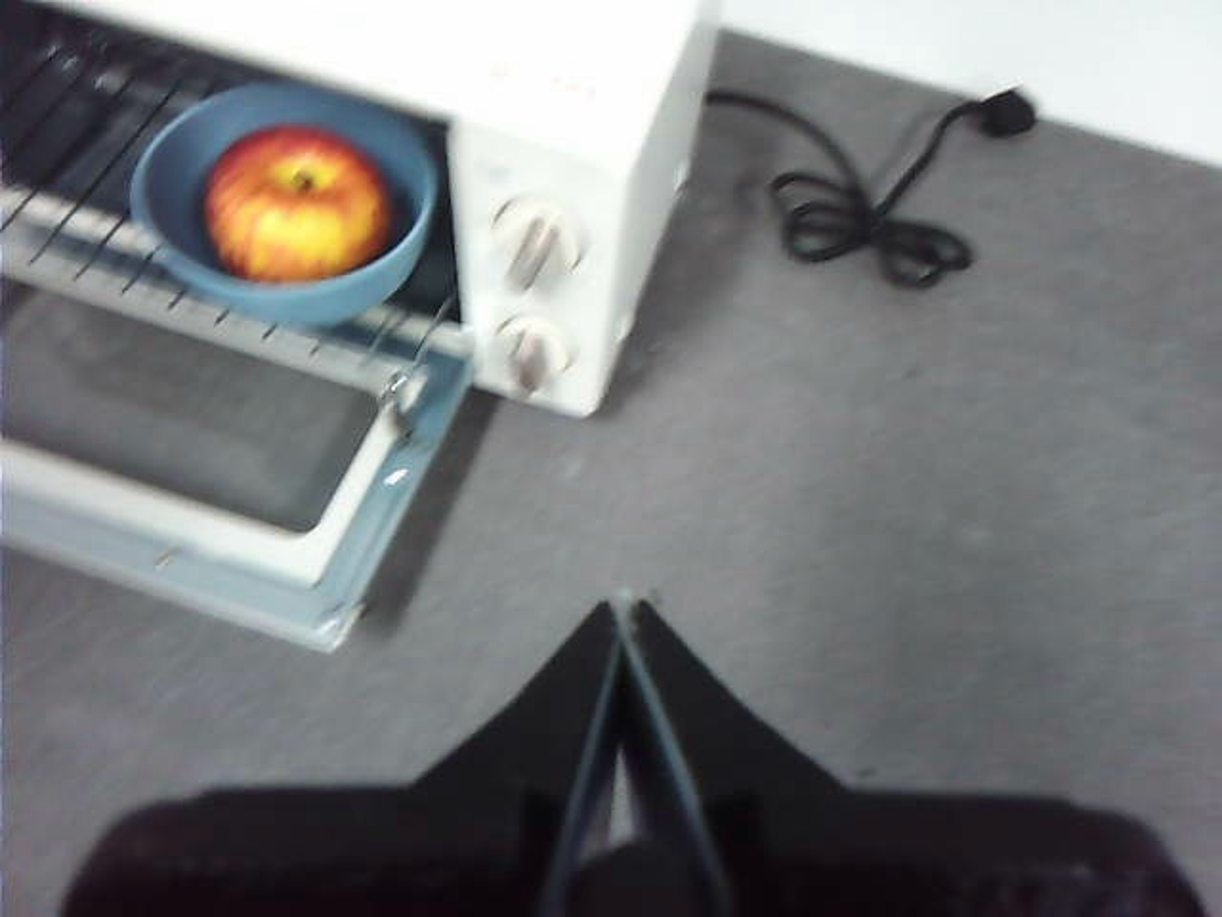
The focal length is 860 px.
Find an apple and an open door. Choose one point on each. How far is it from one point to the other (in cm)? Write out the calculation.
Apple: at (296, 201), depth ≈ 35.7 cm
Open door: at (231, 537), depth ≈ 39.5 cm
Difference across the image ≈ 14.9 cm
Depth difference = 39.5 - 35.7 = 3.8 cm
Total distance = sqrt(difference across the image^2 + depth difference^2) = sqrt(14.9^2 + 3.8^2) = 15.4 cm
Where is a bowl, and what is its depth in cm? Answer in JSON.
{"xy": [373, 258], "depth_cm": 37.7}
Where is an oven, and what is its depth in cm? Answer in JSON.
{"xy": [575, 98], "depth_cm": 31.4}
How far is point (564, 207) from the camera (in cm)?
32.7
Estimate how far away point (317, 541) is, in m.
0.398
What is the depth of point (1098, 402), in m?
0.543
